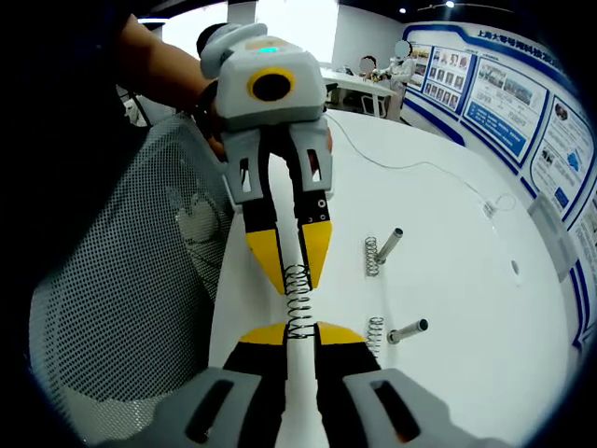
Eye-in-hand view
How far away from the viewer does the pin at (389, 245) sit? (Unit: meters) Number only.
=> 0.211
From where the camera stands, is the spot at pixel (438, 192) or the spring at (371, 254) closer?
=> spring at (371, 254)
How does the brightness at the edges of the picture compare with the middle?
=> The edges are much darker
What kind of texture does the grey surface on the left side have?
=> A fine mesh
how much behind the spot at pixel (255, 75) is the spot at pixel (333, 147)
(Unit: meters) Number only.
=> 0.345
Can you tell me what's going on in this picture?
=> Two grippers with yellow-and-black fingers are around a metal spring above a white table, where two more springs and two metal cylinders lie, with display boards on the wall behind.
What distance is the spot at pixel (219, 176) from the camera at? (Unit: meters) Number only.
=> 0.277
